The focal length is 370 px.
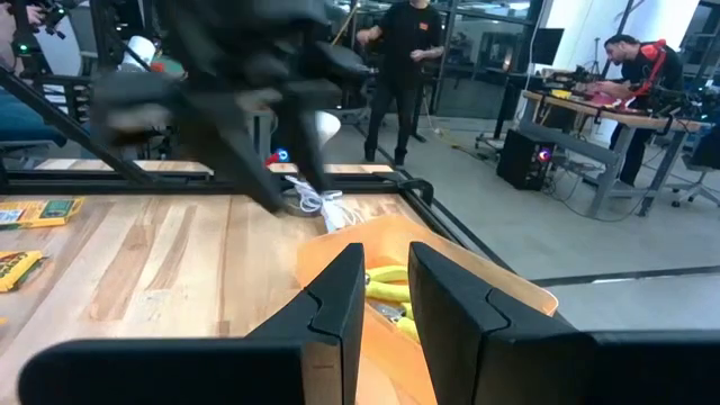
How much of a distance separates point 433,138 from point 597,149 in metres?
2.00

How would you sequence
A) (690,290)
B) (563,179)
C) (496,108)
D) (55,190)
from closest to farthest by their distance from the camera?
1. (55,190)
2. (690,290)
3. (563,179)
4. (496,108)

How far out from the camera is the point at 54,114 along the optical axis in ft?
1.86

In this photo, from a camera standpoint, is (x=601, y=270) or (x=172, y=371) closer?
(x=172, y=371)

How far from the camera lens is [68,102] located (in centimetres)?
149.2

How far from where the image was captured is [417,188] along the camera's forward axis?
78.4cm

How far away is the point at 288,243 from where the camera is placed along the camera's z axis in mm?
563

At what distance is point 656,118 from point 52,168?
10.430ft

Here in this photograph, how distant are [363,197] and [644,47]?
283.1cm

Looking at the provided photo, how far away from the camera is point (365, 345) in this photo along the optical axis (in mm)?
380

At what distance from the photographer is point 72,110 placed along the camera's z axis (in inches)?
59.68

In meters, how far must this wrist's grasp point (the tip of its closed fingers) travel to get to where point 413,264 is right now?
0.006

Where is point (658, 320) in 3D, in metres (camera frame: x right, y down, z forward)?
(1.521, 0.614, 1.839)

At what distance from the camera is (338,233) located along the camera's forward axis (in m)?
0.47

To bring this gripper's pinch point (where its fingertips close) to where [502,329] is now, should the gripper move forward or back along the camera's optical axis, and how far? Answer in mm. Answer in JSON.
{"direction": "back", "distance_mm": 48}

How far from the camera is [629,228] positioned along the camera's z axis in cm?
280.9

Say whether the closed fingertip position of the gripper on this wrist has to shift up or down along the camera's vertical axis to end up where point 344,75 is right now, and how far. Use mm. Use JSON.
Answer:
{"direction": "up", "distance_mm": 104}

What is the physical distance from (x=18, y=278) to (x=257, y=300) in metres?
0.27

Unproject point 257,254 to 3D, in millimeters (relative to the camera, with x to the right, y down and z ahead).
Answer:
(-146, 80, 529)

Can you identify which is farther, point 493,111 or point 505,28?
point 493,111

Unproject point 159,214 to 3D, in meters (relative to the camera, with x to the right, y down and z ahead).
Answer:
(-0.327, 0.025, 0.600)

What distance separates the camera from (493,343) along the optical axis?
0.199 ft

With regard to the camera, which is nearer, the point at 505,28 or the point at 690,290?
the point at 690,290

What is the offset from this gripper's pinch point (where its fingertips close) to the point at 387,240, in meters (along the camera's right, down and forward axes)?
(0.033, 0.043, 0.439)

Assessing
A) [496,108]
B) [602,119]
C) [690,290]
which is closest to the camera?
[690,290]

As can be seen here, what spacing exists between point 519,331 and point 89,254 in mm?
571

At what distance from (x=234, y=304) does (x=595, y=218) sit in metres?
3.22
